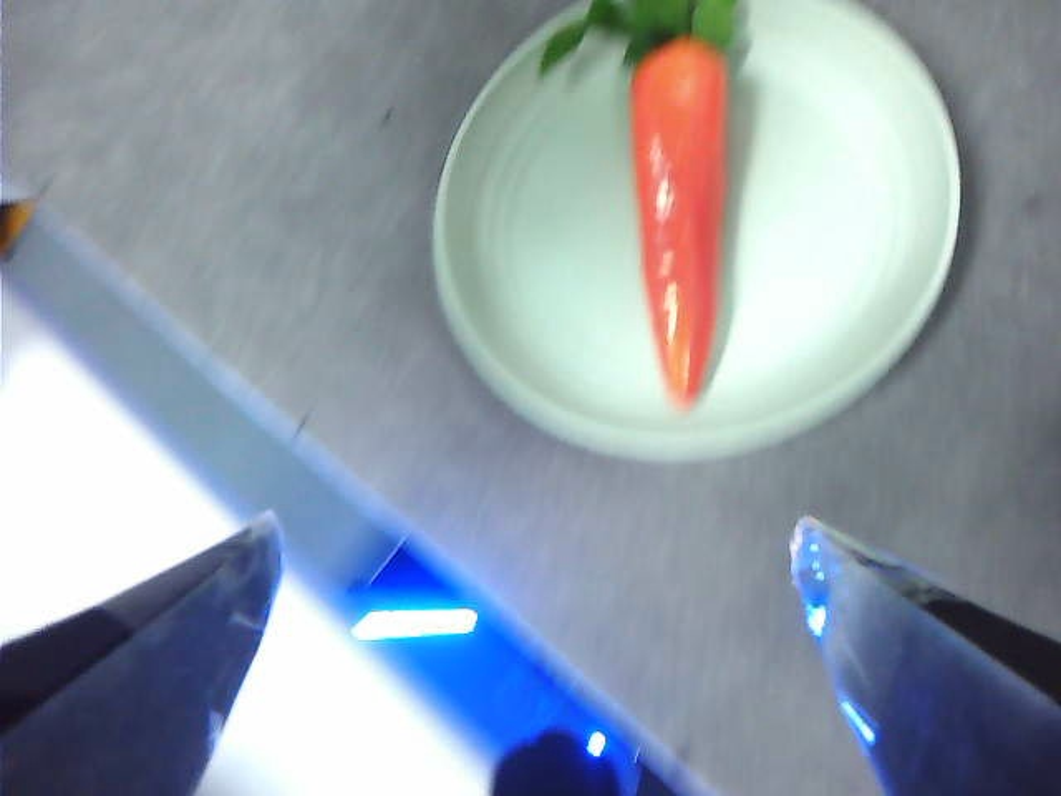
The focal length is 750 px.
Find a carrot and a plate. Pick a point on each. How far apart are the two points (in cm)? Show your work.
Carrot: at (680, 37), depth ~ 29.5 cm
Plate: at (841, 211), depth ~ 29.2 cm
Offset in the image plane ~ 9.3 cm
Depth offset = 29.5 - 29.2 = 0.3 cm
Total distance = sqrt(offset in the image plane**2 + depth offset**2) = sqrt(9.3**2 + 0.3**2) = 9.3 cm
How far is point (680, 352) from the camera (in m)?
0.286
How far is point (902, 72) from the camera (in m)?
0.274
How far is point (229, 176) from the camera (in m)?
0.383
